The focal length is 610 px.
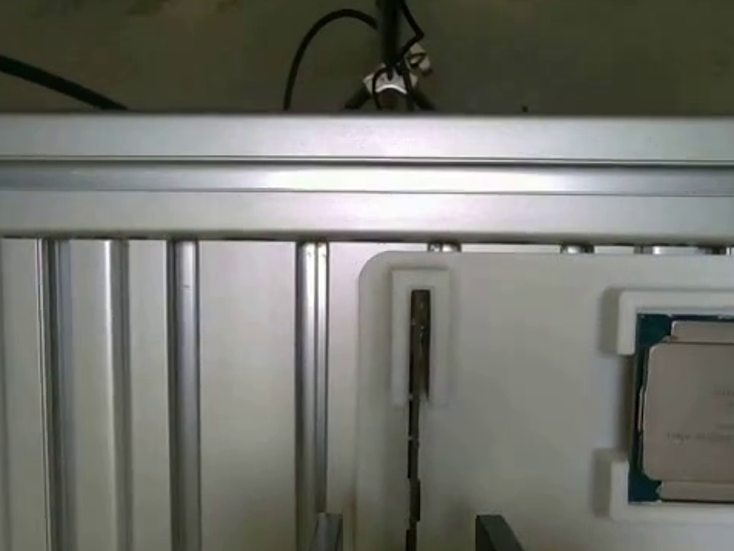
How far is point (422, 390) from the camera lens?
0.158m

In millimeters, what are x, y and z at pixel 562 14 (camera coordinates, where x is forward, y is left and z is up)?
(1036, -329, 438)

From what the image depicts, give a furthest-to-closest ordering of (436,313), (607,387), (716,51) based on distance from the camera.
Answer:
(716,51) > (607,387) > (436,313)

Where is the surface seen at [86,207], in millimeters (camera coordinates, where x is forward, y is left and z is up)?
(184, 85, 21)

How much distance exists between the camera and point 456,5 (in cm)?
104.3

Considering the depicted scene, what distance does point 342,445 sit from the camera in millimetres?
183

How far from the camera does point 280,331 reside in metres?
0.184

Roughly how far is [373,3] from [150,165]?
37.87 inches

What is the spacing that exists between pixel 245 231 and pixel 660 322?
12.1cm

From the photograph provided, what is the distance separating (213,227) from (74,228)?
1.68 inches

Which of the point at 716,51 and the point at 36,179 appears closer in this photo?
the point at 36,179

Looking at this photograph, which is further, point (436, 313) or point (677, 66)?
point (677, 66)

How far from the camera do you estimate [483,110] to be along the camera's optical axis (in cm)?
103.1

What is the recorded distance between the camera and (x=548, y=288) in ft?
0.578

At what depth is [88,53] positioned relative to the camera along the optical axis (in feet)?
3.449

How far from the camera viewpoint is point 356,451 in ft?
0.594

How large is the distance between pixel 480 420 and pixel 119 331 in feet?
0.372

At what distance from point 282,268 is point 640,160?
112mm

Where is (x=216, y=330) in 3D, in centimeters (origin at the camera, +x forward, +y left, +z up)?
(18.5, 4.6, -1.7)

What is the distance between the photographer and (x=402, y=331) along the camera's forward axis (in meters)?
0.155

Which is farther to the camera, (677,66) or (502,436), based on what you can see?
(677,66)

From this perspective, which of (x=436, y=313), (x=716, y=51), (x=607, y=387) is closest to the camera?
(x=436, y=313)

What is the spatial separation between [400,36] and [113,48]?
2.318 feet
